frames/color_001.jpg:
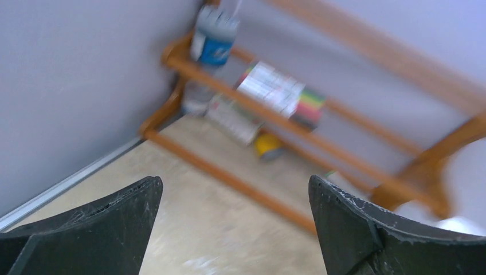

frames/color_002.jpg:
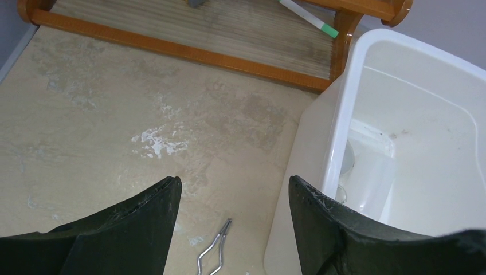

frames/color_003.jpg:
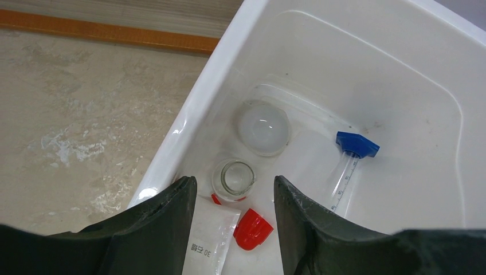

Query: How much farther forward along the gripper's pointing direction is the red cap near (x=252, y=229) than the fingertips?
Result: About 2.2 centimeters
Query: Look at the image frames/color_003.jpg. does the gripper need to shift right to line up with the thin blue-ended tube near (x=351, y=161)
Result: Yes
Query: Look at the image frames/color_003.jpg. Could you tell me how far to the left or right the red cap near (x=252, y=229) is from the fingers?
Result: Right: 1.4 centimeters
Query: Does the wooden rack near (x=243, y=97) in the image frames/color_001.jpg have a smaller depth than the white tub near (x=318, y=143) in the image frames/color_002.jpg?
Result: No
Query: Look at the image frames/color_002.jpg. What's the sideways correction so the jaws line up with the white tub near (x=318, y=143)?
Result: Right: 8.8 centimeters
